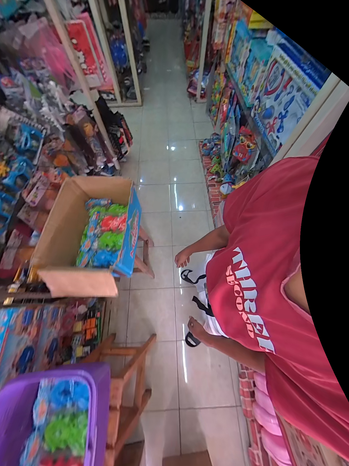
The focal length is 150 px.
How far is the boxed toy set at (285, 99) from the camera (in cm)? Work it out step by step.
Opposite edges: (327, 68), (270, 151)
Actual size ≈ 44.8 cm
Size in pixels = √((327 − 270)² + (151 − 68)²) = 101 px
Depth = focal length × actual size ÷ size in pixels = 150 × 44.8 ÷ 101 = 66.5 cm
